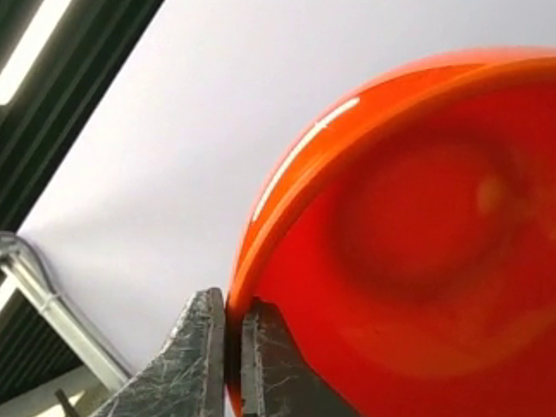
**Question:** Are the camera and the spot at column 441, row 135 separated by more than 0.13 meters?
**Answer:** yes

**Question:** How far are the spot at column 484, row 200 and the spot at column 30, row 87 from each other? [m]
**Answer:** 2.725

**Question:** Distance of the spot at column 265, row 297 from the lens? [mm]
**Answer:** 171

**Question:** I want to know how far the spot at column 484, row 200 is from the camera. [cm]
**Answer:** 18.7

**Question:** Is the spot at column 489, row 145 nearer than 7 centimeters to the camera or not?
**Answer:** no

